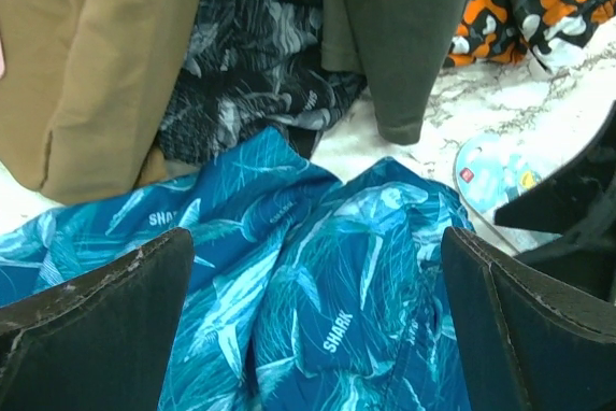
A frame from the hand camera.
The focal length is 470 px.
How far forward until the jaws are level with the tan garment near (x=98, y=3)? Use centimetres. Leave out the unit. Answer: 9.8
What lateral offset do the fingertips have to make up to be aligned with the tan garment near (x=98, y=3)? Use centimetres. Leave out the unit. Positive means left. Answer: +9.3
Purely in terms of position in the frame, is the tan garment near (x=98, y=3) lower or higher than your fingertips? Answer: higher
